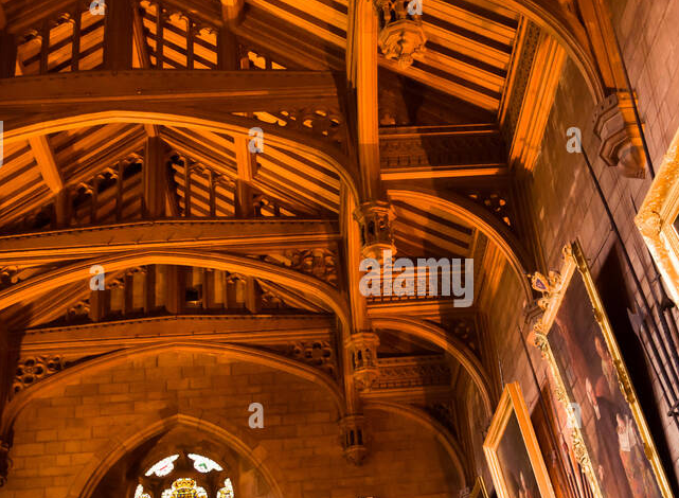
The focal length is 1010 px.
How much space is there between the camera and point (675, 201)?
583 cm

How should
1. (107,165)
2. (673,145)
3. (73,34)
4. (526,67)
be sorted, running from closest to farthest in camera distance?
(673,145)
(526,67)
(73,34)
(107,165)

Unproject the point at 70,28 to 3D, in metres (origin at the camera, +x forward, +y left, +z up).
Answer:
(11.83, 3.00, 2.46)

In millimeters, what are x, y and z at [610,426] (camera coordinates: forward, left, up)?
(7426, -2053, -1341)

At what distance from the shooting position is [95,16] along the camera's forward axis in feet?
38.3

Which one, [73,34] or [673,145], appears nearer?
[673,145]

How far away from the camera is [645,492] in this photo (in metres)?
6.93

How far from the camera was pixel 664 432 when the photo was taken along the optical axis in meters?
6.78

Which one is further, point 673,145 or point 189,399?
point 189,399

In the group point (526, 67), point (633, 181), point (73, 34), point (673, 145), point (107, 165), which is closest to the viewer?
point (673, 145)

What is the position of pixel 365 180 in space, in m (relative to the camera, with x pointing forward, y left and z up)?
(9.28, -0.25, 0.62)

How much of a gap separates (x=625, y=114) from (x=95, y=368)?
981 centimetres

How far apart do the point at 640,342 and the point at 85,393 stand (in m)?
9.84

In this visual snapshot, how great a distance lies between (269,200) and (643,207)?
819 centimetres

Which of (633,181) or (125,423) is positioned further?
(125,423)

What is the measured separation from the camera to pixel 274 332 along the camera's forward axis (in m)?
14.6

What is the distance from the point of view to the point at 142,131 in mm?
13562

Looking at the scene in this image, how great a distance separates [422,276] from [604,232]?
474 centimetres

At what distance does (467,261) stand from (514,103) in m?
2.80

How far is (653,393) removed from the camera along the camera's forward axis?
6.96 m

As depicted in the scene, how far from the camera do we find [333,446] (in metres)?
14.3

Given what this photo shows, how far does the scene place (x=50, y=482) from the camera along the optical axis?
46.4ft

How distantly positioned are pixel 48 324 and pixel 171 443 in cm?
247
